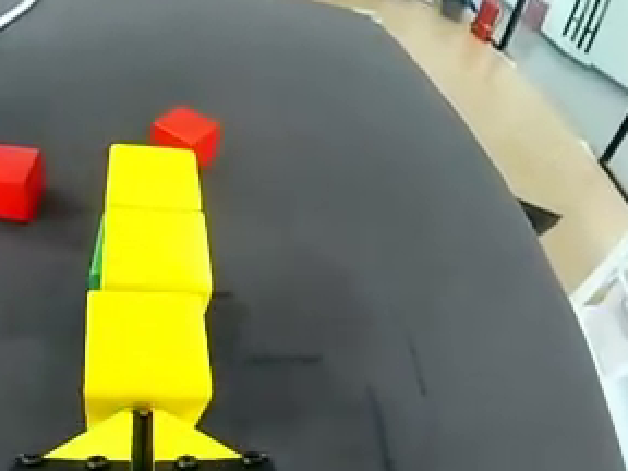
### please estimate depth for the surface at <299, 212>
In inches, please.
Maybe 11.1 inches.

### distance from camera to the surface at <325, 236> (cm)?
Roughly 27.6 centimetres.

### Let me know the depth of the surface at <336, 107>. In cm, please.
38.6 centimetres or so.

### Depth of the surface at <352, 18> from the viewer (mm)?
I'd estimate 580 millimetres.

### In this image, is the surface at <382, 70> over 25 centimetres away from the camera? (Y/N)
Y.

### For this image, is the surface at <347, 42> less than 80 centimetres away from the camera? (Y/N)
Y.

